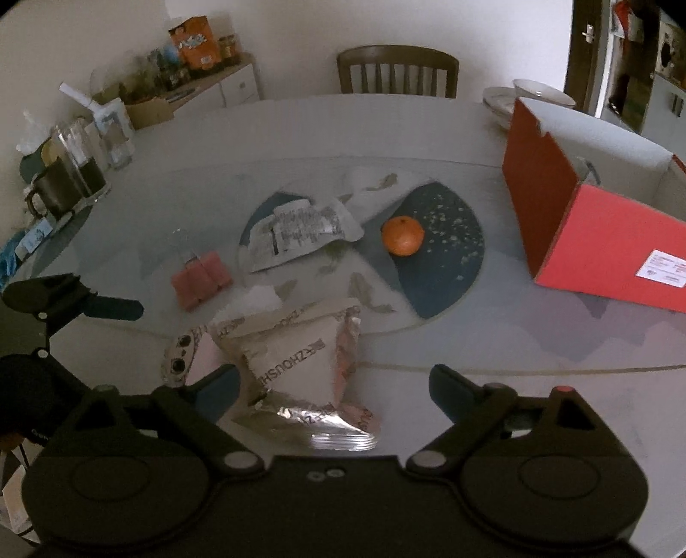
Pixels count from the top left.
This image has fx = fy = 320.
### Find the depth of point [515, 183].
~31.1cm

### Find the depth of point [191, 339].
~21.0cm

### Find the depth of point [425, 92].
~102.8cm

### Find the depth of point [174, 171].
~46.8cm

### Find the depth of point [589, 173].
~23.6cm

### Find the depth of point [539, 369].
~20.1cm

